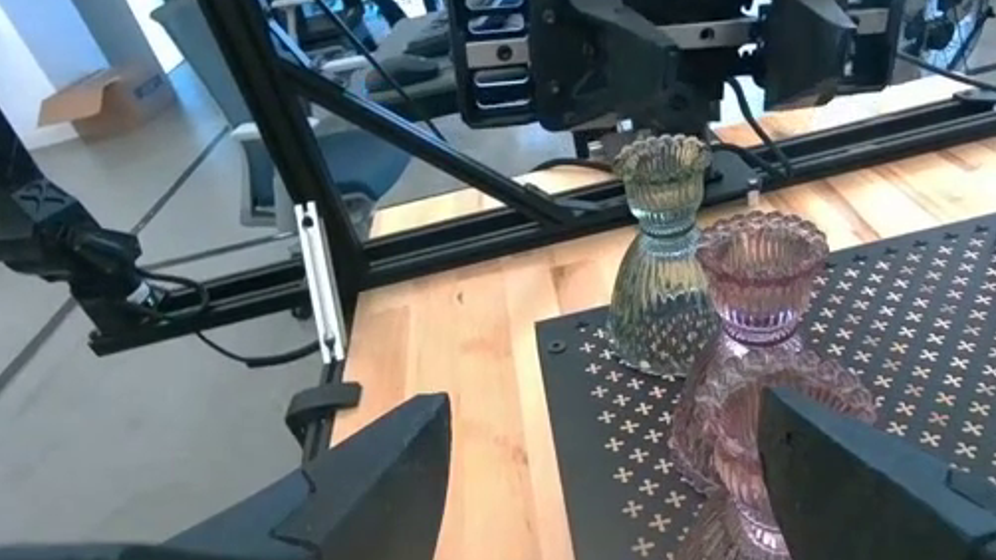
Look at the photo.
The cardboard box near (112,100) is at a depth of 448.8 centimetres.
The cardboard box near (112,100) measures 41.8 centimetres across.
